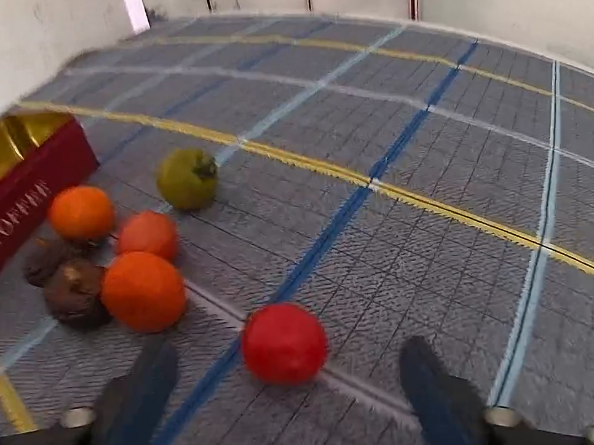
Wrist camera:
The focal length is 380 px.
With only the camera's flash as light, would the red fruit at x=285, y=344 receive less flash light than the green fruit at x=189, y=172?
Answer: no
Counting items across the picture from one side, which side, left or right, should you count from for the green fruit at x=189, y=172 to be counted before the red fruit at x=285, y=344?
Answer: left
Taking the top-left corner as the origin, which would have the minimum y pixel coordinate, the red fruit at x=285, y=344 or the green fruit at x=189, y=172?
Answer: the green fruit
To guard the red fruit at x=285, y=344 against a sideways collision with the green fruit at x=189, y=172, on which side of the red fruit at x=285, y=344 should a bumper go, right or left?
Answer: left
